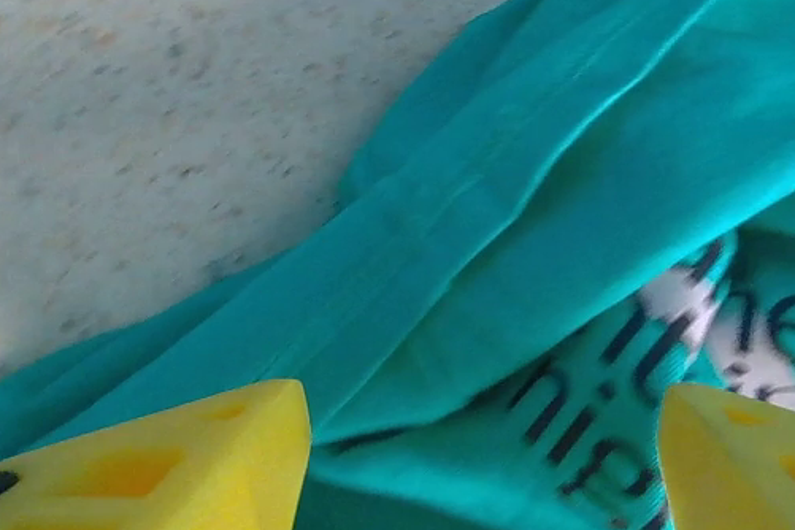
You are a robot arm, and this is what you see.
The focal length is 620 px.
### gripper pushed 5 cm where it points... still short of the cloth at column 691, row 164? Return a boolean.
False

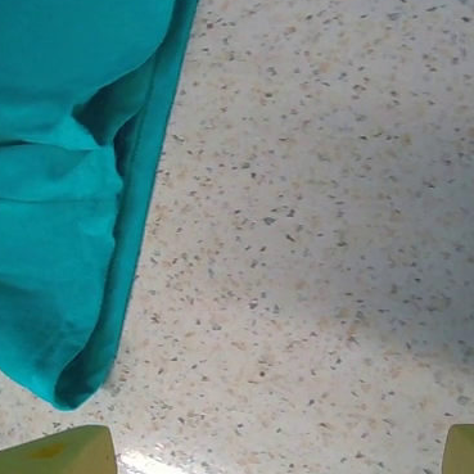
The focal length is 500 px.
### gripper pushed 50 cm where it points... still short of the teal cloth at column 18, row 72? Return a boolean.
False

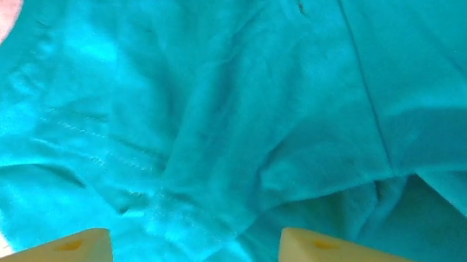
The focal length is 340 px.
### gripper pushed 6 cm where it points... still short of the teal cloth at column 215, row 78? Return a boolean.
False

